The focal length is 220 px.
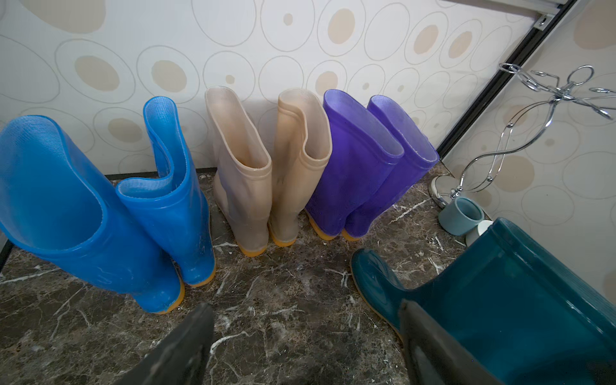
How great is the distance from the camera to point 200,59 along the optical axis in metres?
0.413

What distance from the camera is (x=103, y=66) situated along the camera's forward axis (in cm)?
37.7

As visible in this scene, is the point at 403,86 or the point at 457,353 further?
the point at 403,86

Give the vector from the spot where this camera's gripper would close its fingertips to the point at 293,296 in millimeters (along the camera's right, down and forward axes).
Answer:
(-23, 139, 322)

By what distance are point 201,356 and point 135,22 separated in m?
0.475

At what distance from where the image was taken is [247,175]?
0.240m

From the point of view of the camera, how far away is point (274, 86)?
1.617 ft

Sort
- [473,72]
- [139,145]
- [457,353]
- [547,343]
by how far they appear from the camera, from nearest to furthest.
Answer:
[457,353] < [547,343] < [139,145] < [473,72]

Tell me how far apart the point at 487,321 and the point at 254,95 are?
54.7cm

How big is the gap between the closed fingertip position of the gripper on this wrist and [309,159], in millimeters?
182

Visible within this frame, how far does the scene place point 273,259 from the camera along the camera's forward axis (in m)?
0.454

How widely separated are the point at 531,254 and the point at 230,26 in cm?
53.4

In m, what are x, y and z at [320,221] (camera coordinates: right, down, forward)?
(0.033, 0.061, 0.477)

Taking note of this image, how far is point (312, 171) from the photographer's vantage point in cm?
26.9

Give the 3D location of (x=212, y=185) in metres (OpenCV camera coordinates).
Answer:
(-0.231, -0.014, 0.535)

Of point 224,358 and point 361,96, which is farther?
point 361,96

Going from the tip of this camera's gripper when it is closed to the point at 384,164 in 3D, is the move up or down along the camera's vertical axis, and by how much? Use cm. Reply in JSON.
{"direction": "up", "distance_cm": 8.7}

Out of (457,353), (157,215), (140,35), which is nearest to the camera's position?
(457,353)

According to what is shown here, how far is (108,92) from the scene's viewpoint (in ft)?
1.337

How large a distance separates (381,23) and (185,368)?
0.583 m

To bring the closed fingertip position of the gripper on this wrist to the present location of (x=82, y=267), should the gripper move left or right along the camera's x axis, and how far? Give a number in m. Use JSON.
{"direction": "left", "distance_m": 0.174}

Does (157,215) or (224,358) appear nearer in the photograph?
(157,215)

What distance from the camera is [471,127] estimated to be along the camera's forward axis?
74.8 cm

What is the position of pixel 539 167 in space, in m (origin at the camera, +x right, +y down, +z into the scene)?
(0.648, -0.062, 0.594)

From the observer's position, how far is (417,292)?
0.348 meters

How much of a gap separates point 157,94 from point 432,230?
28.26 inches

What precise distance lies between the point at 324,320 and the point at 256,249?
17.8 centimetres
